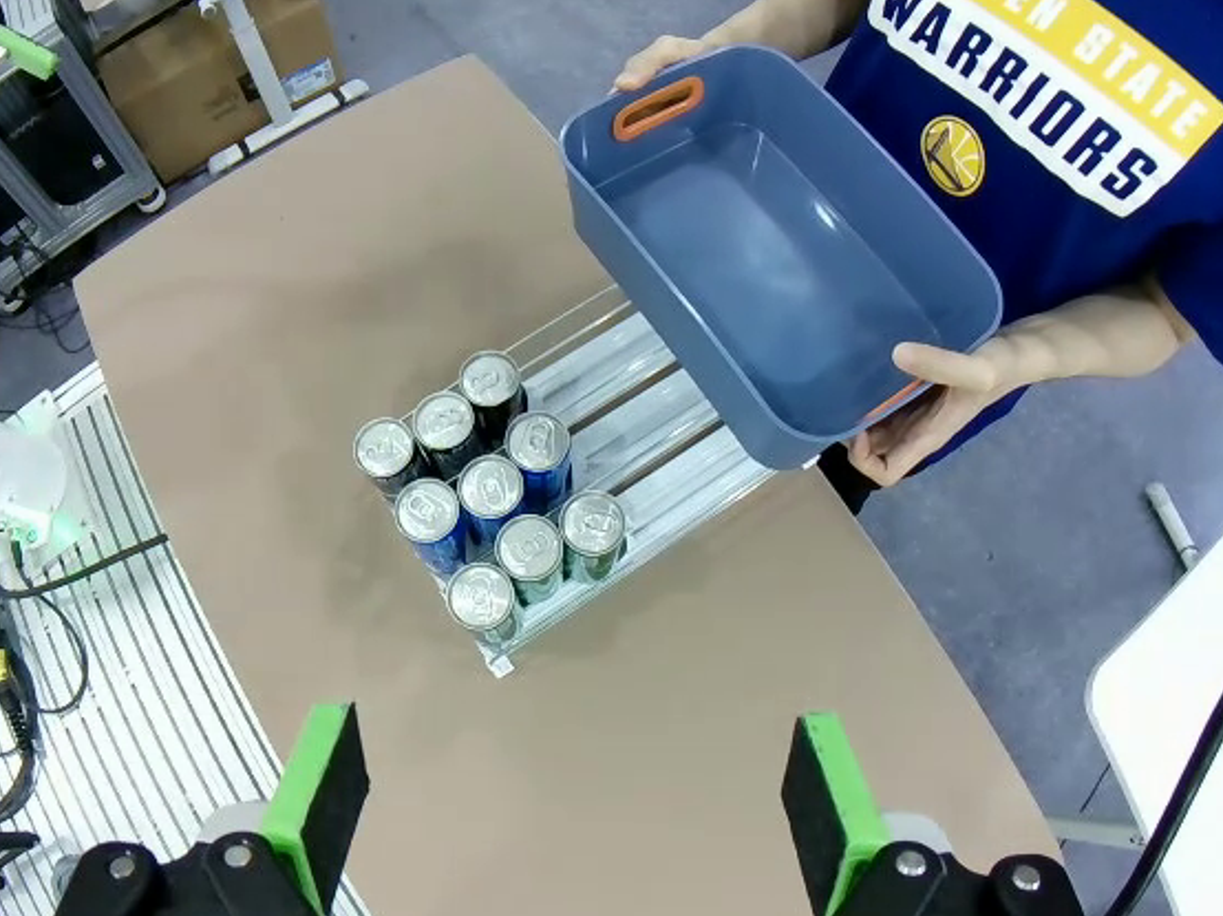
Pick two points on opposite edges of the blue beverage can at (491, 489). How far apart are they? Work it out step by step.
Real size ≈ 5.6 cm
Edge pixels: (481, 457), (503, 524)
Size in the image = √((503 - 481)² + (524 - 457)²) = 71 px
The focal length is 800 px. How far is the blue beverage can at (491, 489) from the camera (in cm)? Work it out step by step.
Depth = focal length × real size / size in the image = 800 × 5.6 / 71 = 63.1 cm
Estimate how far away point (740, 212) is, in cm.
57.3
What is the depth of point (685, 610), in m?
0.732
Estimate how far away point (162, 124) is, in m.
1.699
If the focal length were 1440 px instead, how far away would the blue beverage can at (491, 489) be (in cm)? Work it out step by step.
Depth = focal length × real size / size in the image = 1440 × 5.6 / 71 = 113.6 cm
